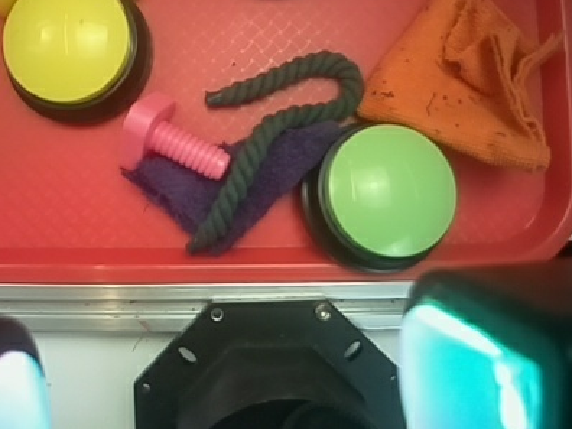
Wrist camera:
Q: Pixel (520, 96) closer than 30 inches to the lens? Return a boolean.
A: true
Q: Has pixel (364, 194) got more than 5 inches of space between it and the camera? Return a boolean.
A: true
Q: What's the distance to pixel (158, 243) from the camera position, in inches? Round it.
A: 11 inches
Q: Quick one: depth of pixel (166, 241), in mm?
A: 288 millimetres
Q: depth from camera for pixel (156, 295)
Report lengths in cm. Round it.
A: 29 centimetres
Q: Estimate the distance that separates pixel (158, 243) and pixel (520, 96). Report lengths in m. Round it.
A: 0.23 metres
